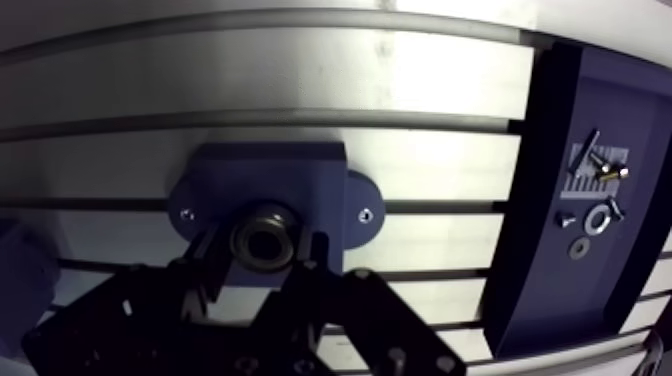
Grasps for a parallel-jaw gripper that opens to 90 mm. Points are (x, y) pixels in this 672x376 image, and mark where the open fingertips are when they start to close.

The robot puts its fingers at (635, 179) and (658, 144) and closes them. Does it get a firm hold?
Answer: No

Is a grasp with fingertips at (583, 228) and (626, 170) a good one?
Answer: No

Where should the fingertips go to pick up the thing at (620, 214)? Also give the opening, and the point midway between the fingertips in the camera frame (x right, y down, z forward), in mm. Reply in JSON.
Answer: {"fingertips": [[598, 225], [624, 190]], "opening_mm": 30, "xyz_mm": [186, 6, 206]}

